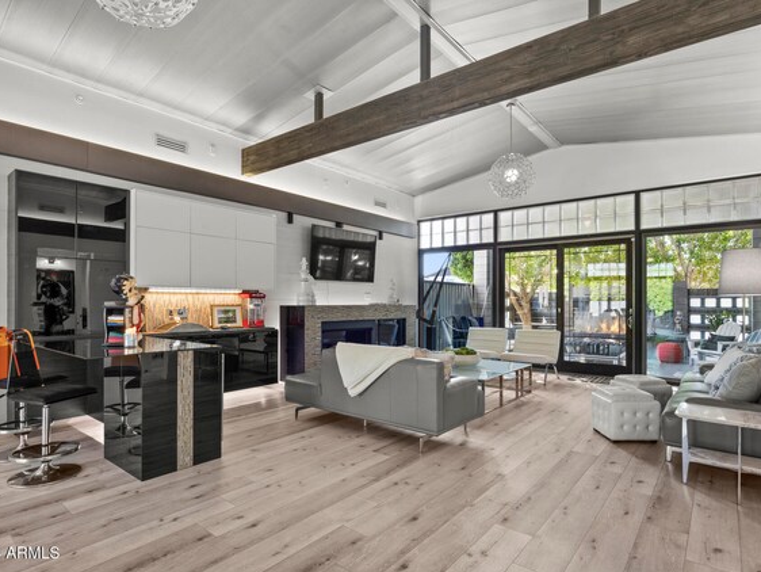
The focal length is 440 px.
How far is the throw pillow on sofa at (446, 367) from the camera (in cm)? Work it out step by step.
Endpoints: (427, 351), (450, 378)
Physical span ≈ 30.1 cm
Span in the image = sqrt((450 - 427)^2 + (378 - 351)^2) = 35 px
Distance = focal length * physical span / span in the image = 440 * 30.1 / 35 = 378.4 cm
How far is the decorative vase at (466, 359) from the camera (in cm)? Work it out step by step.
Endpoints: (453, 360), (480, 360)
Physical span ≈ 31.1 cm
Span in the image = 480 - 453 = 27 px
Distance = focal length * physical span / span in the image = 440 * 31.1 / 27 = 506.8 cm
